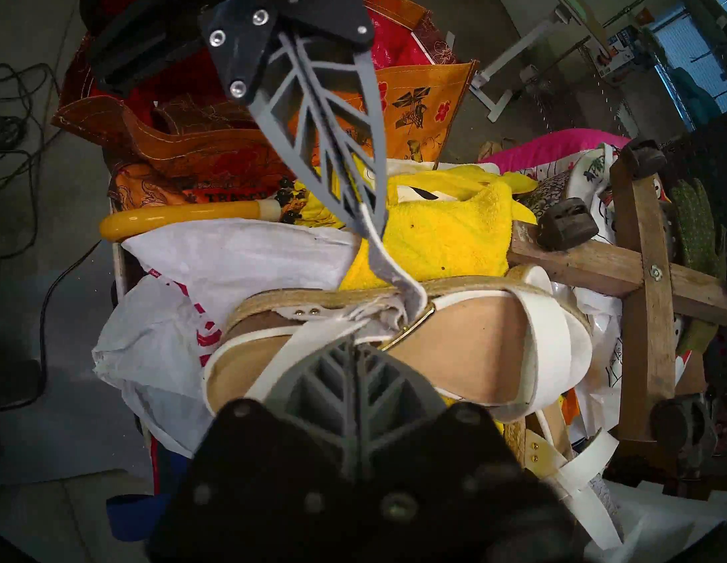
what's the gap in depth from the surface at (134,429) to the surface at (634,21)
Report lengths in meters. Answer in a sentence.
Taking the surface at (134,429) as the reference, the surface at (634,21) is farther away by 0.591 m.

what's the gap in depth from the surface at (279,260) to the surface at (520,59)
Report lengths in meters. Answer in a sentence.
Taking the surface at (279,260) as the reference, the surface at (520,59) is farther away by 1.999 m.

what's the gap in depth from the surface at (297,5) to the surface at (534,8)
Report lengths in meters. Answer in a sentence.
Taking the surface at (297,5) as the reference, the surface at (534,8) is farther away by 2.131 m.

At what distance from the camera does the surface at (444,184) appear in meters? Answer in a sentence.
The surface at (444,184) has a depth from the camera of 0.373 m.

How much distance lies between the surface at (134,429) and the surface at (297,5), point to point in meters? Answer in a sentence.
The surface at (134,429) and the surface at (297,5) are 1.027 m apart.

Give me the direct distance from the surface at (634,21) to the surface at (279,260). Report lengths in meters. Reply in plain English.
Straight-line distance, the surface at (634,21) to the surface at (279,260): 2.503 m.

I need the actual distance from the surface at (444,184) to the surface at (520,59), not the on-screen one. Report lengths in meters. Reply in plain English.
Straight-line distance, the surface at (444,184) to the surface at (520,59): 2.678 m.

